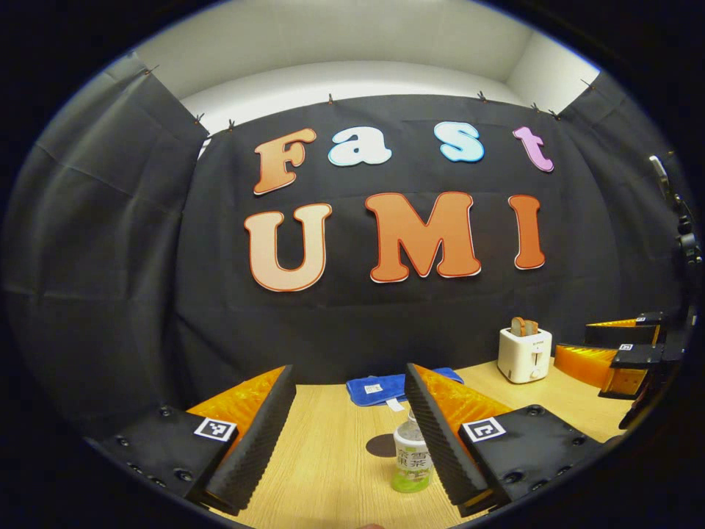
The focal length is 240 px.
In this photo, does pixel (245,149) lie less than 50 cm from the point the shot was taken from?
No

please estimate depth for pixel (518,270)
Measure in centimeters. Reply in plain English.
The camera sees pixel (518,270) at a depth of 68.4 cm.

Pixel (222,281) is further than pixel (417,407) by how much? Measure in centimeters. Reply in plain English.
Compared with pixel (417,407), pixel (222,281) is farther from the lens by 64.5 cm.

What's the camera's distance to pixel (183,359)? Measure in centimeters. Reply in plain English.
As far as I can tell, pixel (183,359) is 65.4 cm from the camera.

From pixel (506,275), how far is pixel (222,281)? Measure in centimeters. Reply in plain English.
The actual distance between pixel (506,275) and pixel (222,281) is close to 100.8 cm.

